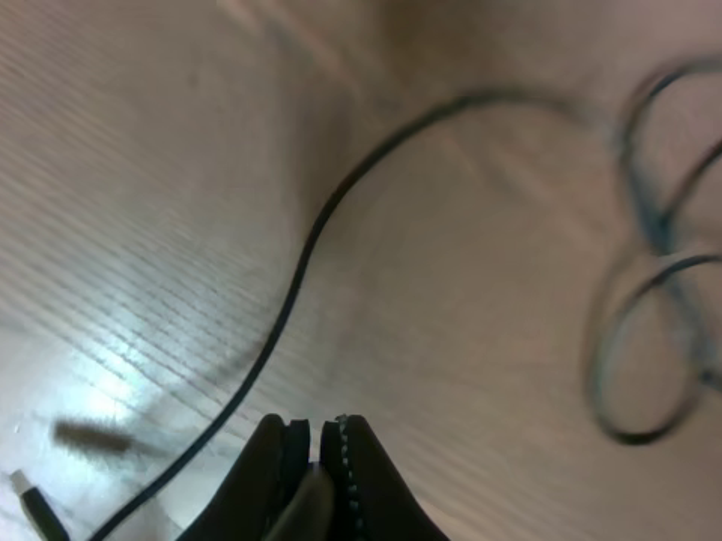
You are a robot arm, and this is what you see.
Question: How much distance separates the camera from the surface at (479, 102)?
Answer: Around 9.8 in.

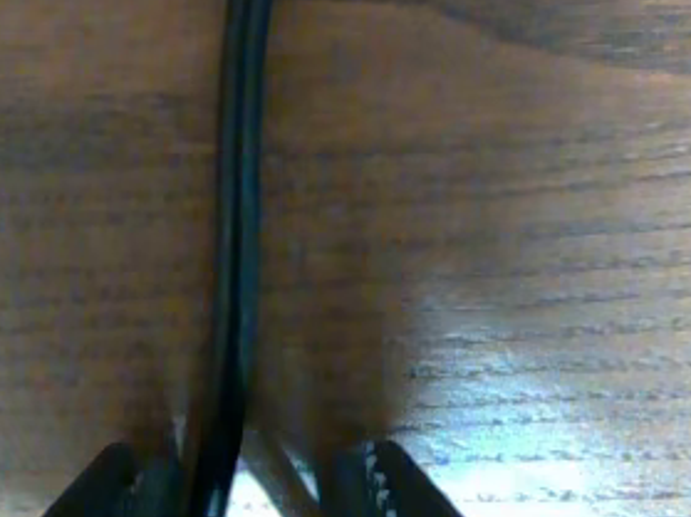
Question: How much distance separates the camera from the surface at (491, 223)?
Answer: Around 3.6 in.

